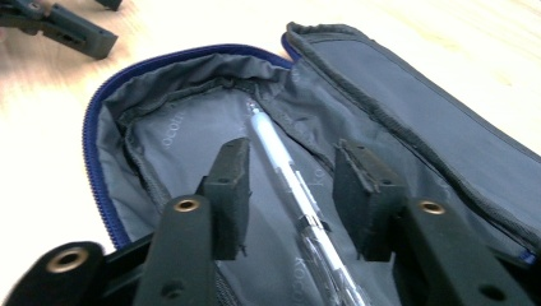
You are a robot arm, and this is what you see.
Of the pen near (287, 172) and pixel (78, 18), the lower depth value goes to the pen near (287, 172).
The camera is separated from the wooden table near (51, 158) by sixteen centimetres.
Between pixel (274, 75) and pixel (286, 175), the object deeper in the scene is pixel (274, 75).
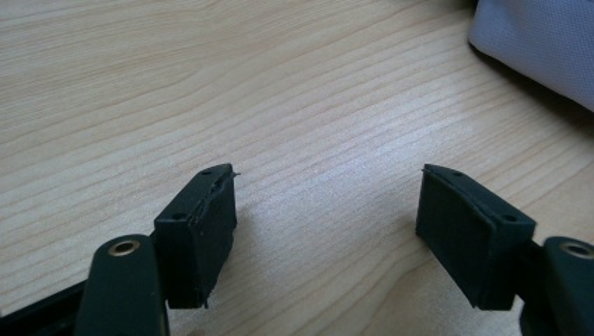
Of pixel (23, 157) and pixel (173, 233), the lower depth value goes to pixel (173, 233).
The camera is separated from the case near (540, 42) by twelve centimetres.
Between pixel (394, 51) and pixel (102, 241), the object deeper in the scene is pixel (394, 51).
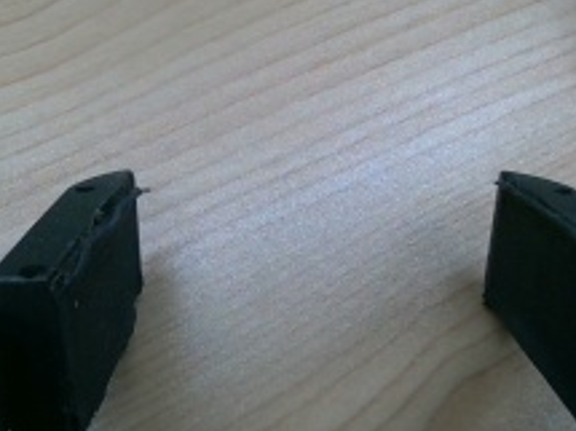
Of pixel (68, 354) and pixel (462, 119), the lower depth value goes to pixel (68, 354).
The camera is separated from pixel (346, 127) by thirteen centimetres.
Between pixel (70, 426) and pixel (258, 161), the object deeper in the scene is pixel (258, 161).
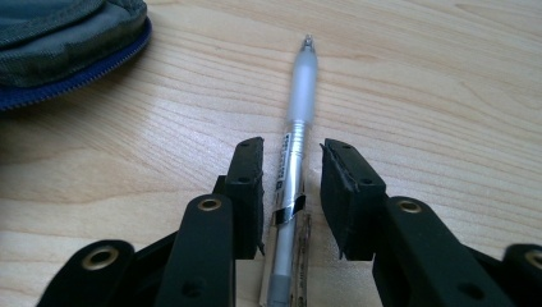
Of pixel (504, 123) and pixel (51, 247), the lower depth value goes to pixel (51, 247).
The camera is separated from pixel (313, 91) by twelve centimetres.
